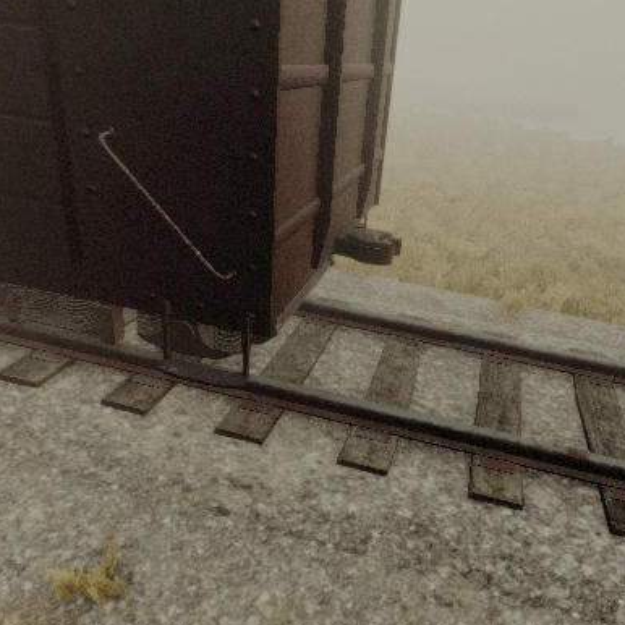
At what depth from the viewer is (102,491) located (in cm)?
397

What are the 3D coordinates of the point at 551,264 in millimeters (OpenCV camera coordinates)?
(4103, -830, 8355)

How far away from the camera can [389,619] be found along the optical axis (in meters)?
3.15

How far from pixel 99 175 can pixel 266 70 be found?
1269 mm

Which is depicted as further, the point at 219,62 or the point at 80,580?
the point at 80,580

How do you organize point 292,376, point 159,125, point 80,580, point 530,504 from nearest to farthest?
point 159,125
point 80,580
point 530,504
point 292,376

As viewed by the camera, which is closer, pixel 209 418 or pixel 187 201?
pixel 187 201

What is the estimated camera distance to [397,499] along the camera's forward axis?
12.3 ft

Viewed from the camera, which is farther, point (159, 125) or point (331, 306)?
point (331, 306)

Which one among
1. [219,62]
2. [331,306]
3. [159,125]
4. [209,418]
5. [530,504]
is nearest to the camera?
[219,62]

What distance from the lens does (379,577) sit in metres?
3.38

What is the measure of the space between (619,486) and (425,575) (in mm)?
1657

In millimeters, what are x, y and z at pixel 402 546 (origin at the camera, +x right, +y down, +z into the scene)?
(617, 1531, 3510)

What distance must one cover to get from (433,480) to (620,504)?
1372 millimetres

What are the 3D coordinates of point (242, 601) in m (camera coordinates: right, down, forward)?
(-0.38, 1.67, 3.27)

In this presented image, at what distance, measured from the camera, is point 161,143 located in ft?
9.97

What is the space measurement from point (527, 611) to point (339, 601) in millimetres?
1152

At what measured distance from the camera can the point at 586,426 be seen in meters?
4.36

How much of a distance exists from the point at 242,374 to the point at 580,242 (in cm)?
828

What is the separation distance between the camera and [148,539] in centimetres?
363

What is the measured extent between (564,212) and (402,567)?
10114 millimetres

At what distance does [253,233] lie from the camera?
122 inches

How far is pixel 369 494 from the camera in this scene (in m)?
3.77
